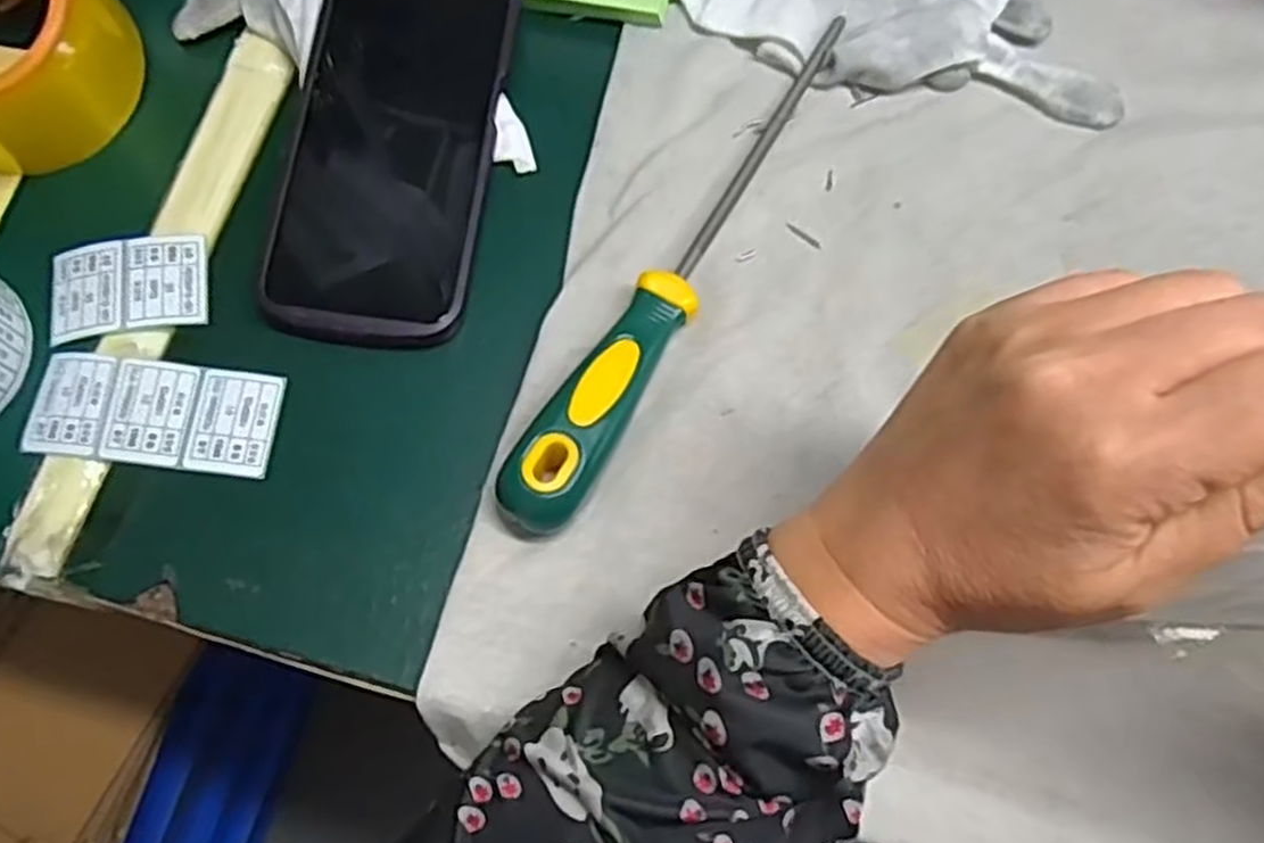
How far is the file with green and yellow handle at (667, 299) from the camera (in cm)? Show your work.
Endpoints: (844, 23), (508, 528)
True size ≈ 22.7 cm
Size in the image = sqrt((844 - 508)^2 + (528 - 23)^2) = 607 px
Focal length ≈ 890 px
Depth = focal length * true size / size in the image = 890 * 22.7 / 607 = 33.3 cm
